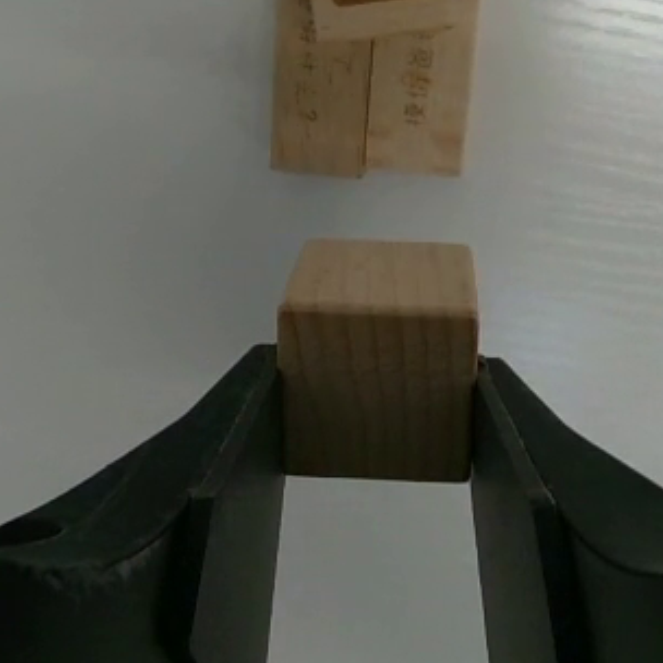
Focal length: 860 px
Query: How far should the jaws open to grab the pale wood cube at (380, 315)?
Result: That'd be about 0.029 m.
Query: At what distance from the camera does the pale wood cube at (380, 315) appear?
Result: The camera is 0.123 m from the pale wood cube at (380, 315).
